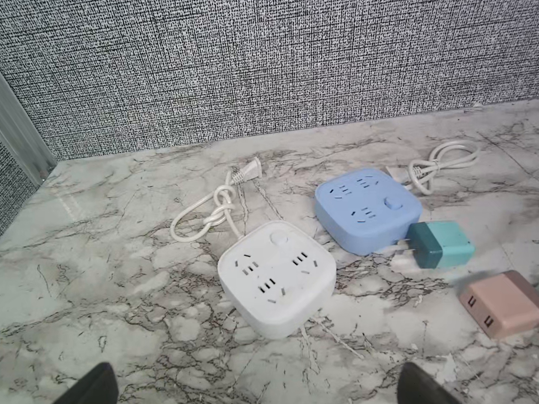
If some code reports x(the teal plug seen at (442, 246)) < x(the white cube socket seen at (276, 269)) for this photo, which way across the image, left or right, does its x-axis run? -> left
If you rotated the image a full 360 degrees, which side of the teal plug seen at (442, 246) would the white cube socket seen at (276, 269) be on, left or right? -> left
